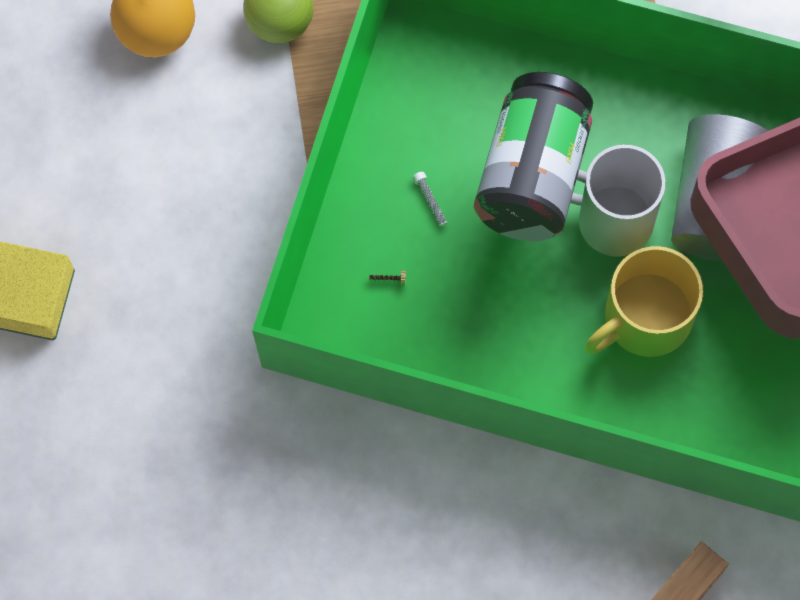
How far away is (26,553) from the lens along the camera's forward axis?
204.0 centimetres

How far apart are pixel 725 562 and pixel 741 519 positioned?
7.3 centimetres

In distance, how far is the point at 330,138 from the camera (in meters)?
2.068

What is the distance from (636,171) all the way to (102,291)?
509mm

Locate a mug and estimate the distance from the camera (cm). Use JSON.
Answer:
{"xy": [650, 303], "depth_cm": 209.3}

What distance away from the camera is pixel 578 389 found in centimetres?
207.4

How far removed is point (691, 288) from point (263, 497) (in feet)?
1.422

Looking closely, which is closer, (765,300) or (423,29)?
(765,300)

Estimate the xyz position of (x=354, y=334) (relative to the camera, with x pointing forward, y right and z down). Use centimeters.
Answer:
(209.2, -4.2, 3.2)

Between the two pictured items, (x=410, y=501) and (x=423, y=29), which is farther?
(x=423, y=29)

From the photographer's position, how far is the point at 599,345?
2057mm

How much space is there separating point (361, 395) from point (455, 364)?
0.091 m

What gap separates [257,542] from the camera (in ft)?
6.695

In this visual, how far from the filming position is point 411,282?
2107 millimetres

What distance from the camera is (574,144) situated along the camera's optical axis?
6.524 ft

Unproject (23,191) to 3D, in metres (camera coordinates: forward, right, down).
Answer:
(2.144, -0.357, -0.103)

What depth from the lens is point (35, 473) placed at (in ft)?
6.766
